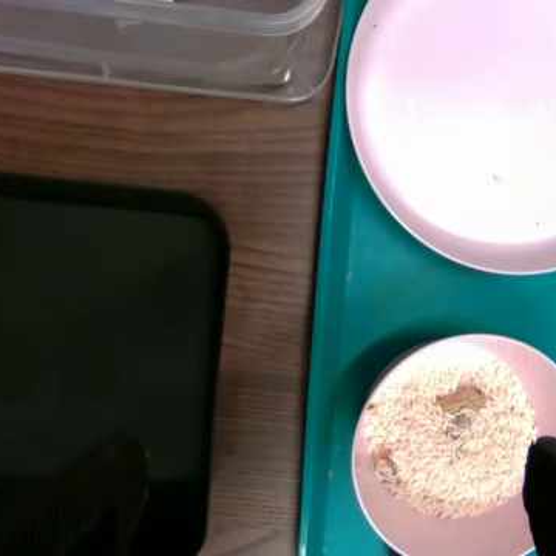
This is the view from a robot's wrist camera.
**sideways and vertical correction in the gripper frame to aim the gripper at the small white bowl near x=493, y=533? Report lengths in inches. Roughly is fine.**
Move 3 in right and 6 in down.

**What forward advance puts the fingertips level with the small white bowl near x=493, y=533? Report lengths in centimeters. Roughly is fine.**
11 cm from the fingertips.

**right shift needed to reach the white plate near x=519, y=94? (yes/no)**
yes

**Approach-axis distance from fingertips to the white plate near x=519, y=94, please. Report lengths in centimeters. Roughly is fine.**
Roughly 22 cm.

